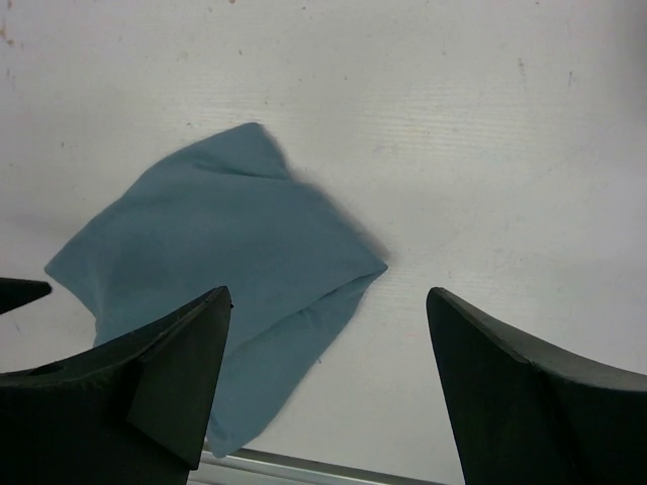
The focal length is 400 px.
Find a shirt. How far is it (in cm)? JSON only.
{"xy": [217, 273], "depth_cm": 40.4}
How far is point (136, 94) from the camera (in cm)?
41.2
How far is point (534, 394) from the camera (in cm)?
7.1
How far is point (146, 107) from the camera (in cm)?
41.3
